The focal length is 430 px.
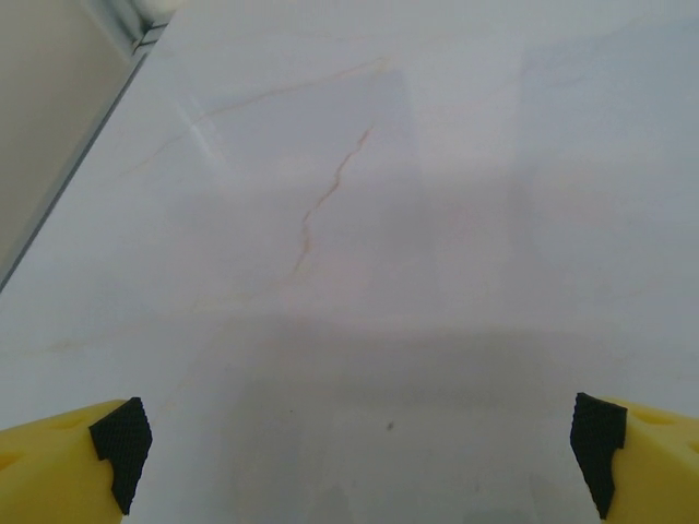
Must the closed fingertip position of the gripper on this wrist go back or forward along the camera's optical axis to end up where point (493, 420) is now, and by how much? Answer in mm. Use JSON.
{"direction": "forward", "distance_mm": 52}

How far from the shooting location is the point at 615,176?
0.18 m

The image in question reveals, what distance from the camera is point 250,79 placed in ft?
1.01

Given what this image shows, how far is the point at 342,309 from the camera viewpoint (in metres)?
0.18

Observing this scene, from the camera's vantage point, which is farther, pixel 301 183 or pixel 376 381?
pixel 301 183

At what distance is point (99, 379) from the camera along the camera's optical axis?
0.20 meters

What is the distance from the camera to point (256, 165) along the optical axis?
0.25 m

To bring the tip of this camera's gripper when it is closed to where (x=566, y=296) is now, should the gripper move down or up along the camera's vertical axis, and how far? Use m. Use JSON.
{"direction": "up", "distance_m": 0.022}

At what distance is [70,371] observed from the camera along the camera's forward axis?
0.670 feet

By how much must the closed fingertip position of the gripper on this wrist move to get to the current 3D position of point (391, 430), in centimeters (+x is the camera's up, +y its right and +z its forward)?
(-2.5, 1.3, 5.9)

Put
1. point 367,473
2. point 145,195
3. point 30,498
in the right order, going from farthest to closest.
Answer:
point 145,195 > point 367,473 > point 30,498

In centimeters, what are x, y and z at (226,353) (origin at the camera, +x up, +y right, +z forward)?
(-4.0, -5.4, 18.8)

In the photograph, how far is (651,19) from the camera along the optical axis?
234mm

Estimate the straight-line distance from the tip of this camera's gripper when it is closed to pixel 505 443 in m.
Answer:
0.07

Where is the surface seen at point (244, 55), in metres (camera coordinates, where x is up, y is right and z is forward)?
(0.160, -0.082, 0.331)

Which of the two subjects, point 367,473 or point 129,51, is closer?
point 367,473

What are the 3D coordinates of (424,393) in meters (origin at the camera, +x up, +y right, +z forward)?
(-0.048, 0.027, 0.157)

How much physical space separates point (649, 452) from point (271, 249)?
173 millimetres

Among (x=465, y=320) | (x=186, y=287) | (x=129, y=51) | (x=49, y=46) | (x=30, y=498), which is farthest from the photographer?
(x=129, y=51)

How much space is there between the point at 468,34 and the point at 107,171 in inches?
10.04

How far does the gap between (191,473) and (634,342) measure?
16.8 centimetres

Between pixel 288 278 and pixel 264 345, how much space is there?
3.3 cm

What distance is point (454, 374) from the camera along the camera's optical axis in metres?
0.16

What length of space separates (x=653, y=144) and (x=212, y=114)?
25.9cm

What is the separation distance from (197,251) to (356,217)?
0.09 m

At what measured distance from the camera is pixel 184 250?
0.752ft

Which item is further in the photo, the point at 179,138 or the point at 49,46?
the point at 49,46
